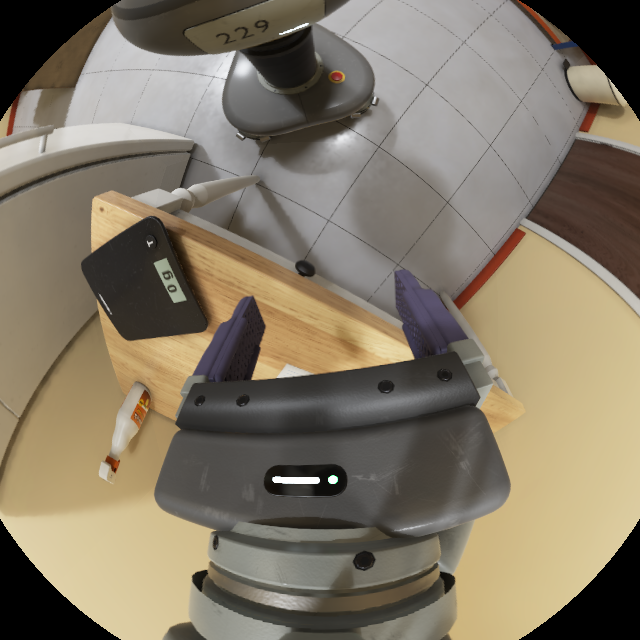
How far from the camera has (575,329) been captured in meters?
0.46

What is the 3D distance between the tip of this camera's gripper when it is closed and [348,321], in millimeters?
138

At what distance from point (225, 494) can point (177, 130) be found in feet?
4.08

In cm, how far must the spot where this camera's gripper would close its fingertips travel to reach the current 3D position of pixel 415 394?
10.6

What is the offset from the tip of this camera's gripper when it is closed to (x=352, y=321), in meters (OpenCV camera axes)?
(0.037, 0.015, 0.133)

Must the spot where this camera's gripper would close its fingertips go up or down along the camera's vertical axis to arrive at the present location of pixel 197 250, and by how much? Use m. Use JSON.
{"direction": "up", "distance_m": 0.067}

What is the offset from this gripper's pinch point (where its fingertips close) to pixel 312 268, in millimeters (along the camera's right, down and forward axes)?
(-15, -65, 186)

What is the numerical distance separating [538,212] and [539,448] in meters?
1.13

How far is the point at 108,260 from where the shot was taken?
21.0cm

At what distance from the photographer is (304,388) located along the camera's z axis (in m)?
0.07

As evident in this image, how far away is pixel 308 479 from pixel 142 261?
0.978ft

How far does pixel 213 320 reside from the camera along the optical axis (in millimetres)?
293

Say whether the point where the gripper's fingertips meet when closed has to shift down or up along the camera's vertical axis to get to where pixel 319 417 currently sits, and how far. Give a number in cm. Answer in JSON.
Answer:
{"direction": "down", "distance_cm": 3.9}

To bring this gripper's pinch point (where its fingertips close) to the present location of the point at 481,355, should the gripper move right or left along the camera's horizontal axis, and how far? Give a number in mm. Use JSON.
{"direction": "right", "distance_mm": 55}

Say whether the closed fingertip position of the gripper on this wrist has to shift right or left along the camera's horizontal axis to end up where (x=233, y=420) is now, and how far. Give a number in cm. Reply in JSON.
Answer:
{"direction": "left", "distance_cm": 2.9}

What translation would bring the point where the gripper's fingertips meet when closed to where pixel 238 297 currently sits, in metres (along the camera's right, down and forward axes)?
(-0.105, -0.014, 0.115)

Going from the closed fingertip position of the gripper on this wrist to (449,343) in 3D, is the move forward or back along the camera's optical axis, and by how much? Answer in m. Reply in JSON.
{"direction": "back", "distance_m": 0.076}

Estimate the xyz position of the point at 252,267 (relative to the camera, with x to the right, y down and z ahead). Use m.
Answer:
(-0.077, -0.060, 0.245)

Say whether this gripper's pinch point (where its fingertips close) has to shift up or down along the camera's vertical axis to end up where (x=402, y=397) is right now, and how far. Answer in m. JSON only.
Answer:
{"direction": "down", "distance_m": 0.034}

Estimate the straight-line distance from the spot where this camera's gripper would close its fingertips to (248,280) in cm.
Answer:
13.7
